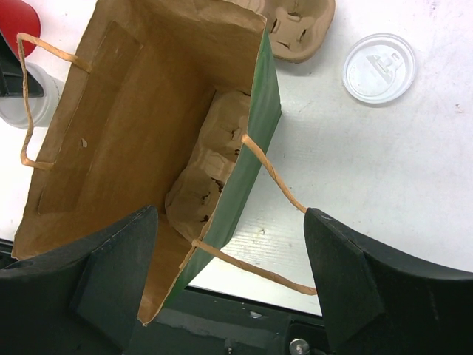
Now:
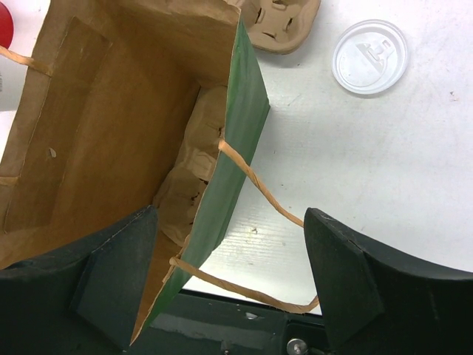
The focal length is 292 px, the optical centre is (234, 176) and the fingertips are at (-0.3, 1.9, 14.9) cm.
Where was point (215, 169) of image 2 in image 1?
[235, 164]
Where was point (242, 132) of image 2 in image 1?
[258, 132]
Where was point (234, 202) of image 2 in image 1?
[244, 202]
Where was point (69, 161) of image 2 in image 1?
[96, 152]
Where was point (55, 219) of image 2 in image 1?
[79, 206]
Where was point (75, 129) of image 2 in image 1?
[104, 123]
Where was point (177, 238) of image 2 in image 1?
[187, 234]
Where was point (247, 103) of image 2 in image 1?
[265, 105]
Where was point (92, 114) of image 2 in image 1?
[120, 110]
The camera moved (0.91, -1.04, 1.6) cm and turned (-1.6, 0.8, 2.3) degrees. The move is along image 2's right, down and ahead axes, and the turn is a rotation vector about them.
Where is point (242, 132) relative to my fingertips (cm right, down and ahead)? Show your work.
In image 1: (258, 132)
Lens distortion: small
With the camera's turn undone = (258, 132) rotated by (1.6, -0.8, -2.3) degrees = (252, 123)
Parallax in x = 252 - 242 = 10 px
Pixels from centre = 252 - 234 = 18 px
Depth = (focal length × move right - pixels from centre × move ahead) / parallax = (292 × 0.91 - 18 × 1.6) / 10 = (265.72 - 28.8) / 10 = 236.92 / 10 = 23.7 cm
Right of the camera = (x - centre x) × depth / focal length = (242 - 234) × 23.7 / 292 = 0.6 cm
Down from the camera = (y - centre y) × depth / focal length = (132 - 176) × 23.7 / 292 = -3.6 cm
From the fingertips = (right, down, depth) - fingertips = (0.6, -3.6, 23.7) - (-0.3, 1.9, 14.9) = (0.9, -5.5, 8.8) cm
Between the fingers? no
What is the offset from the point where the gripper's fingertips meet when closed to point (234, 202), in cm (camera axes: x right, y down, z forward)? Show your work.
In image 1: (244, 202)
Lens distortion: small
With the camera's turn undone = (244, 202) rotated by (1.6, -0.8, -2.3) degrees = (241, 193)
Parallax in y = 193 - 202 = -9 px, too small to triangulate
Estimated depth ≈ 40.3 cm
Right of the camera = (x - centre x) × depth / focal length = (234 - 234) × 40.3 / 292 = 0.0 cm
Down from the camera = (y - centre y) × depth / focal length = (202 - 176) × 40.3 / 292 = 3.6 cm
From the fingertips = (right, down, depth) - fingertips = (0.0, 3.6, 40.3) - (-0.3, 1.9, 14.9) = (0.3, 1.7, 25.4) cm
Between the fingers? no
